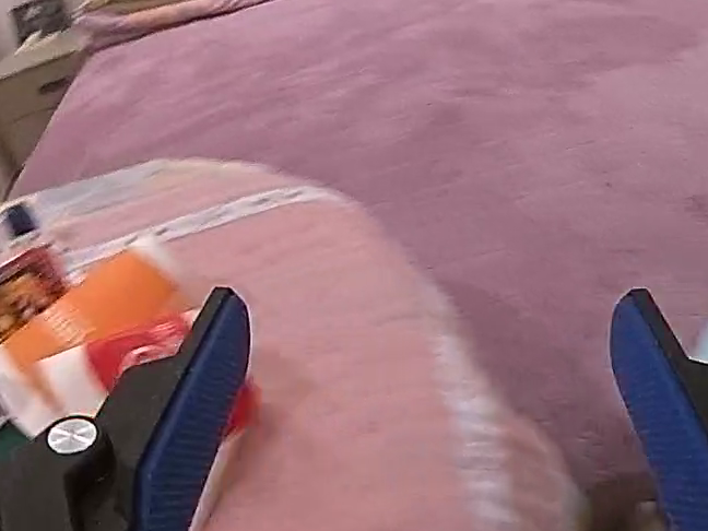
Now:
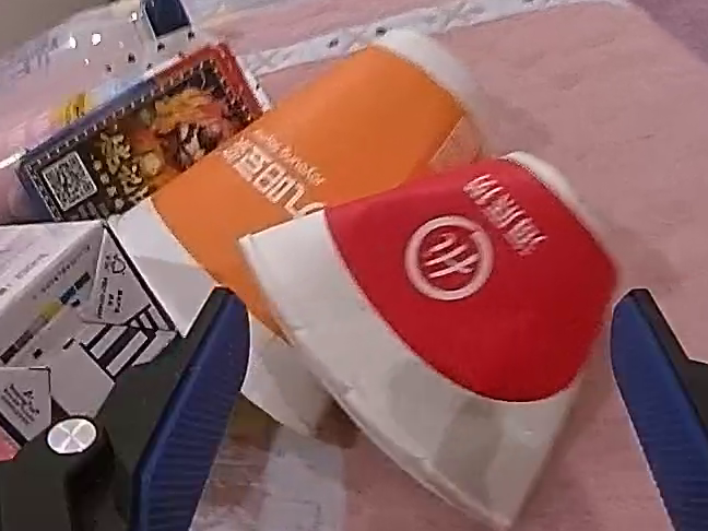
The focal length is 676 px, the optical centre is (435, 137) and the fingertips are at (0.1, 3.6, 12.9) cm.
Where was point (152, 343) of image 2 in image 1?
out of view
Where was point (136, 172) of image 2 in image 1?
out of view
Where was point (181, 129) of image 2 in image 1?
[22, 300]
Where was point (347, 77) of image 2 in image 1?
[112, 266]
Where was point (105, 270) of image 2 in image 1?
out of view
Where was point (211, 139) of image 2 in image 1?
[40, 306]
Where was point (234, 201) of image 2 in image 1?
[43, 341]
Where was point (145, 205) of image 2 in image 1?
[0, 348]
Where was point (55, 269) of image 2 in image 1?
out of view
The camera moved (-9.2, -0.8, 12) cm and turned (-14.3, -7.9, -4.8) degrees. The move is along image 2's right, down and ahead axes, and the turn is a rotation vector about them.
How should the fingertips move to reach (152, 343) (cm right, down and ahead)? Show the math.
Same point in image 1: out of view, so can't triangulate
Depth ~ 15.9 cm
Right of the camera ~ -7.4 cm
Down from the camera ~ 5.4 cm
From the fingertips = (right, down, depth) - fingertips = (-7.4, 5.4, 15.9) - (0.1, 3.6, 12.9) = (-7.5, 1.8, 3.0) cm
Between the fingers? no
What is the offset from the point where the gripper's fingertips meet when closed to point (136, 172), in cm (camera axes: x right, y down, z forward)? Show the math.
Same point in image 1: out of view, so can't triangulate
Depth ~ 22.1 cm
Right of the camera ~ -10.5 cm
Down from the camera ~ 1.2 cm
From the fingertips = (right, down, depth) - fingertips = (-10.5, 1.2, 22.1) - (0.1, 3.6, 12.9) = (-10.6, -2.4, 9.2) cm
Between the fingers? no
